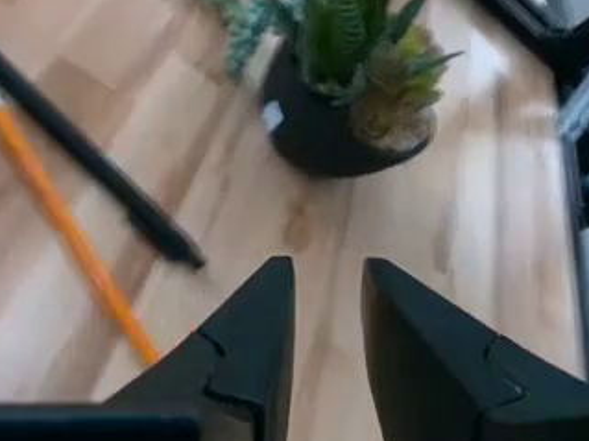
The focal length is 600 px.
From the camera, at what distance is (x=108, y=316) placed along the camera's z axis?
251 millimetres

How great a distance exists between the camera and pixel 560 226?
53.1 cm

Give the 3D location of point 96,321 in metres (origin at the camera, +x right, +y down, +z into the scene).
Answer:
(-0.081, 0.042, 0.247)

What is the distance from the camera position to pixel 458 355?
2.76 inches

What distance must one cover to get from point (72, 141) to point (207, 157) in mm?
75

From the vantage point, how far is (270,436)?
73 mm

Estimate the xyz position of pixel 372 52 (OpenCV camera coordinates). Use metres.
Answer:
(0.037, -0.080, 0.282)

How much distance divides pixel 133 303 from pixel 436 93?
7.81 inches

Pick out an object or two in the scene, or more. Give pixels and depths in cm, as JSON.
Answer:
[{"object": "orange pencil", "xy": [58, 216], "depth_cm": 25.3}, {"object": "loose black pen", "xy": [87, 150], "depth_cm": 27.2}]

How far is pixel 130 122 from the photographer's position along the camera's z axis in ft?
0.988

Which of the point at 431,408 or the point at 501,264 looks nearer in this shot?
the point at 431,408

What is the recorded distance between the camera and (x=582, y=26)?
649 millimetres

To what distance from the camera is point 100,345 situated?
24.4 centimetres

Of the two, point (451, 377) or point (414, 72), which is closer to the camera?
point (451, 377)

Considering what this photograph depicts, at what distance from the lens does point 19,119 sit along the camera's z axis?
264mm

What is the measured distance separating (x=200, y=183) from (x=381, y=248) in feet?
0.413

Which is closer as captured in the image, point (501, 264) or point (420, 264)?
point (420, 264)
